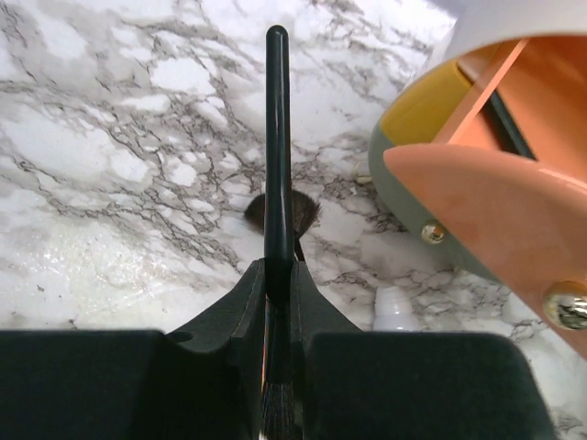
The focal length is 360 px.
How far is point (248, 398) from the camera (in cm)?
6.6
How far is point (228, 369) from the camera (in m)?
0.05
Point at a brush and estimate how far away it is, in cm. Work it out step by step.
Location: (273, 199)
Edges: (264, 232), (293, 232)
Span in the image = 293 − 264 = 29 px
Physical span ≈ 1.1 cm
Depth = focal length × physical span / span in the image = 360 × 1.1 / 29 = 13.7 cm
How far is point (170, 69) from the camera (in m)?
0.34
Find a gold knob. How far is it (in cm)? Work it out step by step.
Location: (565, 300)
Edges: (564, 281), (564, 328)
Span in the image = 328 − 281 = 47 px
Physical span ≈ 2.2 cm
Depth = focal length × physical span / span in the image = 360 × 2.2 / 47 = 16.9 cm
